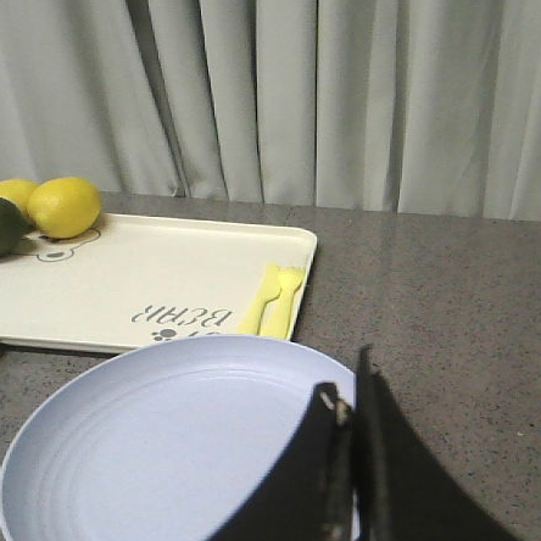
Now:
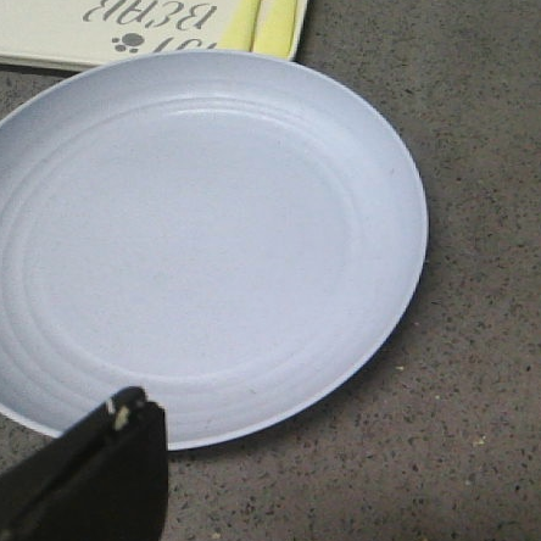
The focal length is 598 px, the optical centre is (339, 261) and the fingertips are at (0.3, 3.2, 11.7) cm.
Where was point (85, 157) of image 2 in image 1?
[124, 412]
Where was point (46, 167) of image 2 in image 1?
[94, 419]
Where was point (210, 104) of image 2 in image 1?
[224, 373]
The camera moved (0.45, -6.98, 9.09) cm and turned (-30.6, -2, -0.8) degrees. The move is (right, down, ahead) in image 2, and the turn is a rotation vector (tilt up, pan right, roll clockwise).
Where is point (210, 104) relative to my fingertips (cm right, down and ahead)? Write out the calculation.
Same point in image 1: (224, 373)
Lens distortion: small
Corrected for the turn = (224, 373) rotated by (30.6, 2, 0.8) degrees = (242, 42)
Disparity in y = 42 - 104 = -62 px
Pixels from centre = 42 - 261 = -219 px
Depth = (focal length × move down - pixels from centre × move ahead) / disparity = (598 × (-6.98) - (-219) × 9.09) / (-62) = (-4174.04 - (-1990.71)) / (-62) = -2183.33 / (-62) = 35.2 cm
Right of the camera = (x - centre x) × depth / focal length = (210 - 339) × 35.2 / 598 = -7.6 cm
Down from the camera = (y - centre y) × depth / focal length = (104 - 261) × 35.2 / 598 = -9.2 cm
Offset = (right, down, depth) - fingertips = (-7.6, -9.2, 35.2) - (0.3, 3.2, 11.7) = (-7.9, -12.4, 23.5) cm
Would the fingertips close on that exact spot? no
